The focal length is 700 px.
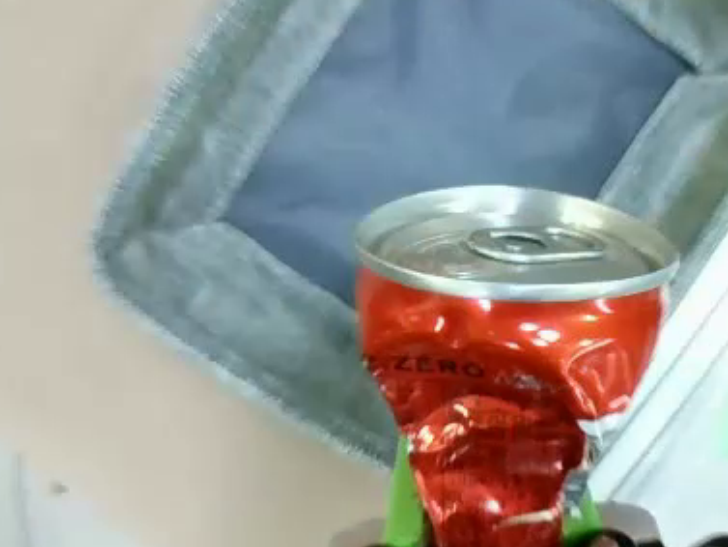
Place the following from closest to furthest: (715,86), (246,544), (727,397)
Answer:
1. (715,86)
2. (246,544)
3. (727,397)

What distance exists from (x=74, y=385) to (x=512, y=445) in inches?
12.63

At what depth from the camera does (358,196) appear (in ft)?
1.135

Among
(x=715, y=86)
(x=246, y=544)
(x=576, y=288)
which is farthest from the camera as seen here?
(x=246, y=544)

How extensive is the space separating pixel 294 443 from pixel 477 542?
0.270 metres

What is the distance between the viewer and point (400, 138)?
342 mm

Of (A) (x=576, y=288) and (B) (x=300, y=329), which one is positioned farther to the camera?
(B) (x=300, y=329)

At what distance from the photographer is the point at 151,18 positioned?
339 millimetres

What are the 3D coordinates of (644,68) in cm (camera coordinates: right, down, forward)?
(14.3, -10.9, 33.4)

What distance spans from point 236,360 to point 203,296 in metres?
0.035

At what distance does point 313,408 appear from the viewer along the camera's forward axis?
0.296m

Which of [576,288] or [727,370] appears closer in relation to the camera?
[576,288]

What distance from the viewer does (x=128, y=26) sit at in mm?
340

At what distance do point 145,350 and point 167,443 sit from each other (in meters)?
0.053

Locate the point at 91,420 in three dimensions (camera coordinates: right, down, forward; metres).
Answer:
(-0.155, 0.080, 0.370)

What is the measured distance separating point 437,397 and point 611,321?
3.1cm

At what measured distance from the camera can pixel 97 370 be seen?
1.201ft

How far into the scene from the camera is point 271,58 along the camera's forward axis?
0.331 metres

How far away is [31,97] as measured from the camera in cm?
34.6

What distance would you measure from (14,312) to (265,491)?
0.569ft

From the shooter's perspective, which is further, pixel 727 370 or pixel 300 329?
pixel 727 370

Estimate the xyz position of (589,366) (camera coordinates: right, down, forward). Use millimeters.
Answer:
(36, 15, 108)

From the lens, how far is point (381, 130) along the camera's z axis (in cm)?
34.1
